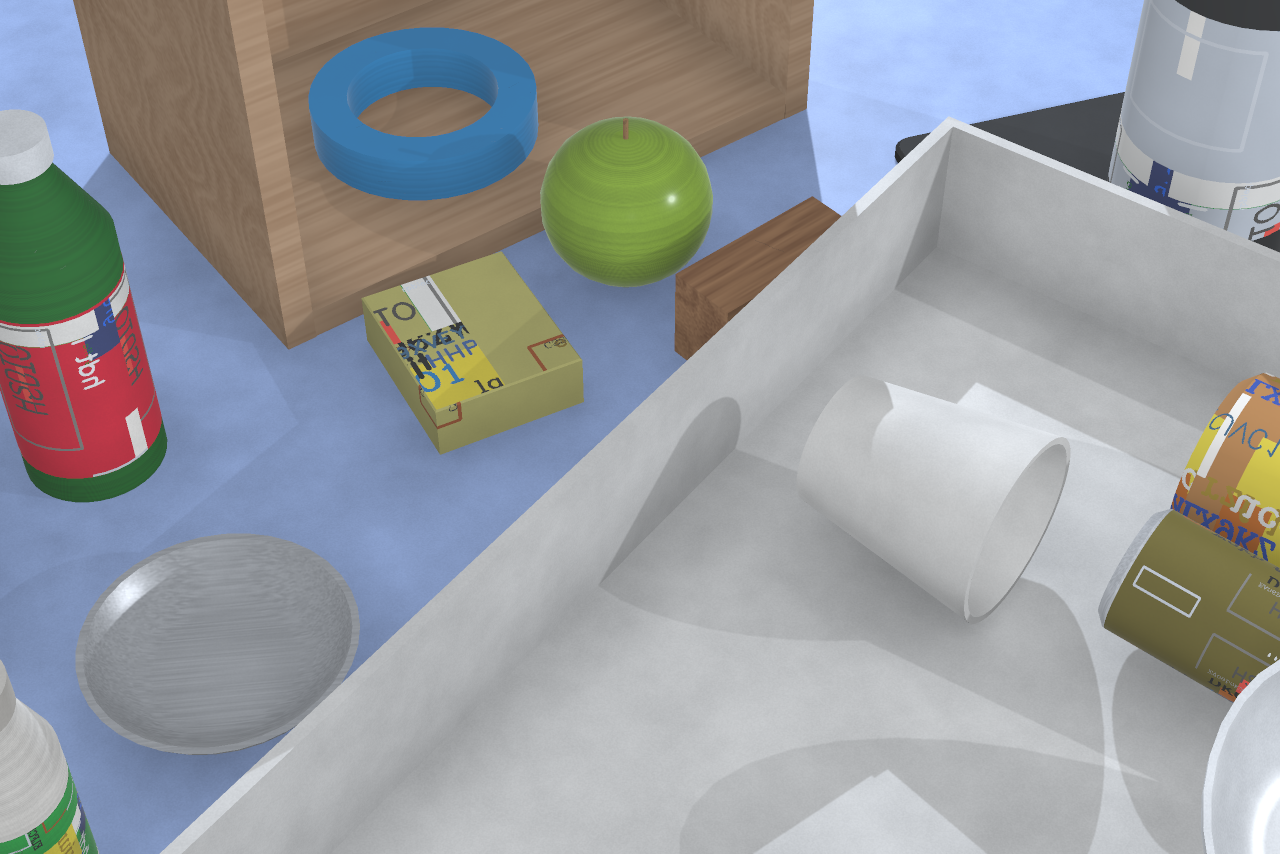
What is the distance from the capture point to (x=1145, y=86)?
34.58 inches

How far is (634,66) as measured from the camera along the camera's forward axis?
1.048 meters

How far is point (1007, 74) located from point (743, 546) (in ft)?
1.232

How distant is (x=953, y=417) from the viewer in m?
0.771

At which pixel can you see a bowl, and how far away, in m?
(217, 643), 0.788 m

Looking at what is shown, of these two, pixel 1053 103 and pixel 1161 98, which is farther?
pixel 1053 103

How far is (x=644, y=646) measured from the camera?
30.99 inches

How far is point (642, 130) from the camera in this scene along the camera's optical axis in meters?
0.910

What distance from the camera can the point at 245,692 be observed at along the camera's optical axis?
2.528 feet

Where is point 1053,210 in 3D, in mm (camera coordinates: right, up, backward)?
(189, 99, -902)

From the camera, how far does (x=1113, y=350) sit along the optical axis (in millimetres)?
908

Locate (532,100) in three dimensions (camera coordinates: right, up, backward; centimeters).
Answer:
(-5.4, 16.3, -98.6)

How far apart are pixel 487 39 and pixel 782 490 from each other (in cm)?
32.1

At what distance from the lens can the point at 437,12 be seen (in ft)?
3.560

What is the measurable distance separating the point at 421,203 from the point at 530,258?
0.199ft

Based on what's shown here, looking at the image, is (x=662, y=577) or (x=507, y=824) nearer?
(x=507, y=824)

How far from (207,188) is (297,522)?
0.175 m
